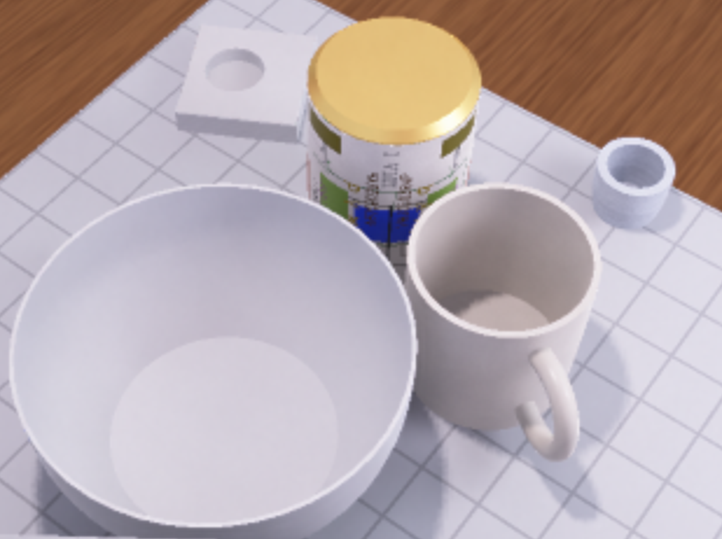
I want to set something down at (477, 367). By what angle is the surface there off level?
89°
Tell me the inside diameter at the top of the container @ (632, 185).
2.8cm
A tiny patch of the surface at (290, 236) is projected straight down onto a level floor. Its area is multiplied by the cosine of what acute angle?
81°
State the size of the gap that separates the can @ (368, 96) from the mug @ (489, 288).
1.0cm
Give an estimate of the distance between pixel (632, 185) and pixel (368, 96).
17.8cm
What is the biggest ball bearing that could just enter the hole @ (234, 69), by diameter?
3.1cm
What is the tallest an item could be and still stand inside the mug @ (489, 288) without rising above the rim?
7.3cm
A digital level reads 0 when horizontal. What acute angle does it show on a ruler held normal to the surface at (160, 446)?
90°
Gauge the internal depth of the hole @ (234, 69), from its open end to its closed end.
0.9cm
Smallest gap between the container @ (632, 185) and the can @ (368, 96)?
6.6cm
